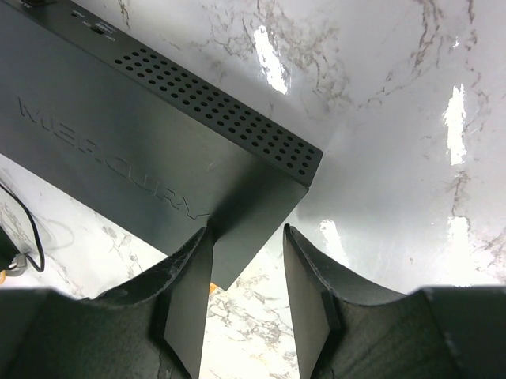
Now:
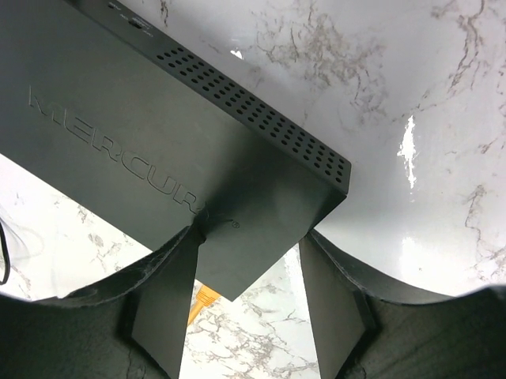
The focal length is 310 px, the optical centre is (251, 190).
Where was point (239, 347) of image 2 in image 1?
[250, 331]
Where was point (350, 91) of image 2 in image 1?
[311, 79]
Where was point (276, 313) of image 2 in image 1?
[277, 300]
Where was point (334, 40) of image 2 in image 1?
[286, 27]
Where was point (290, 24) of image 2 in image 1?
[240, 14]
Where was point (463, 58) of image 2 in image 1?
[424, 34]
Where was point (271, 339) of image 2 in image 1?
[277, 324]
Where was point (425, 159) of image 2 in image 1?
[399, 146]
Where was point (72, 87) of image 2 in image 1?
[50, 96]
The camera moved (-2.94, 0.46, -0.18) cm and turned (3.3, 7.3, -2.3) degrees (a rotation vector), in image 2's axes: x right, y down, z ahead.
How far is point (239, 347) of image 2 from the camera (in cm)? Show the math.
In image 1: (250, 331)
Lens distortion: small
Corrected for the turn = (250, 331) rotated by (-3.3, -7.3, 2.3) degrees = (203, 354)
Parallax in x = 203 - 239 = -36 px
Pixels from centre = 203 - 251 = -48 px
Depth = (focal length * move right - pixels from centre * move ahead) / parallax = (310 * (-2.94) - (-48) * (-0.18)) / (-36) = (-911.4 - 8.64) / (-36) = -920.04 / (-36) = 25.6 cm
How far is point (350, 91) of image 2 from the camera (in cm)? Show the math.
In image 1: (311, 79)
Lens distortion: small
Corrected for the turn = (311, 79) rotated by (-3.3, -7.3, 2.3) degrees = (274, 102)
Parallax in x = 274 - 350 = -76 px
Pixels from centre = 274 - 251 = 23 px
Depth = (focal length * move right - pixels from centre * move ahead) / parallax = (310 * (-2.94) - 23 * (-0.18)) / (-76) = (-911.4 - (-4.14)) / (-76) = -907.26 / (-76) = 11.9 cm
